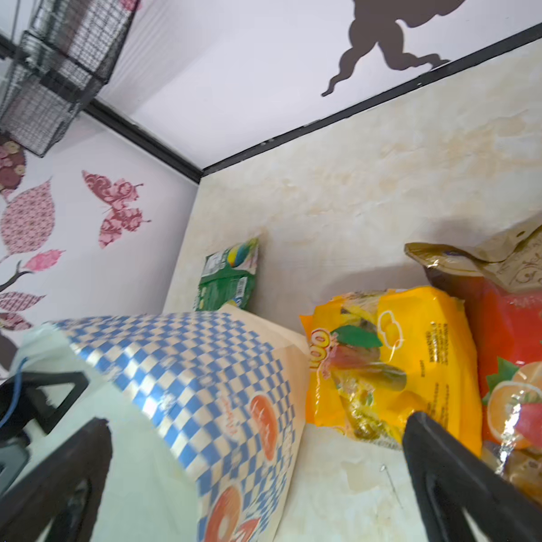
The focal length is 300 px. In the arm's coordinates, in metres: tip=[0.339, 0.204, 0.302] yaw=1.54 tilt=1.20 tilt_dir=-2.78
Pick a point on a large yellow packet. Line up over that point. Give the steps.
Large yellow packet: pixel (393, 352)
Where the gripper would land: (478, 451)
Gap right in the picture ≈ -0.027 m
Gap up in the picture ≈ 0.073 m
Picture right, in the arm's axes = (cos(yaw), sin(yaw)) = (cos(1.54), sin(1.54)) = (0.031, 1.000)
Picture up, in the arm's axes = (-sin(yaw), cos(yaw)) = (-1.000, 0.031)
Move = gap right × picture right + gap up × picture up = -0.027 × (0.031, 1.000) + 0.073 × (-1.000, 0.031) = (-0.074, -0.025) m
Target = tip + move = (0.339, 0.204) + (-0.074, -0.025) = (0.265, 0.179) m
Distance to move = √((-0.074)² + (-0.025)²) = 0.078 m
Already lined up (within 0.02 m)? 0.078 ≥ 0.02, so no
